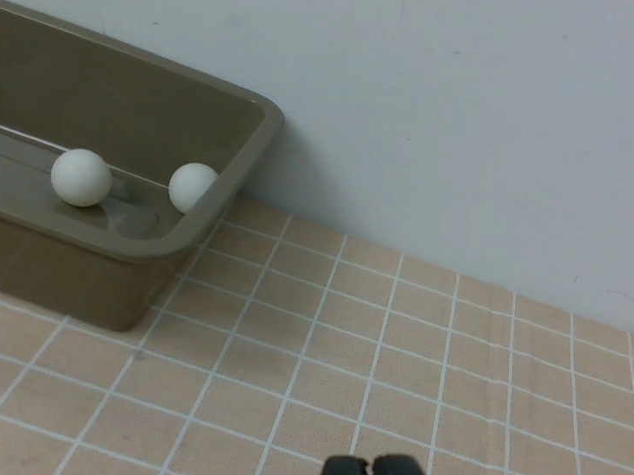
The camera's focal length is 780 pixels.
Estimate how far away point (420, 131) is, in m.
0.579
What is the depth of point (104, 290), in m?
0.454
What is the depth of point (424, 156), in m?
0.591
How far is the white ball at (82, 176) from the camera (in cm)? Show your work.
Physical size ≈ 4.0 cm
Endpoints: (61, 198), (101, 158)
Apparent size = √((101 - 61)² + (198 - 158)²) = 57 px
Depth = focal length · physical size / apparent size = 780 · 4.0 / 57 = 54.7 cm
